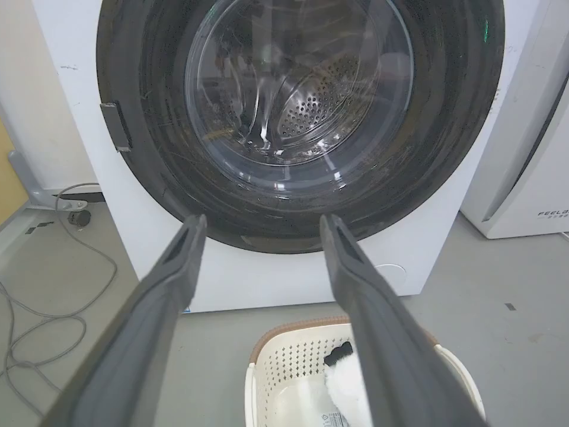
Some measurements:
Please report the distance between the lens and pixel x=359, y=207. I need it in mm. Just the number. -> 457
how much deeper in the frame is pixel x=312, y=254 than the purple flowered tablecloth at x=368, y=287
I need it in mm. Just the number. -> not in the image
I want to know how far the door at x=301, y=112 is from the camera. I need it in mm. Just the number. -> 442
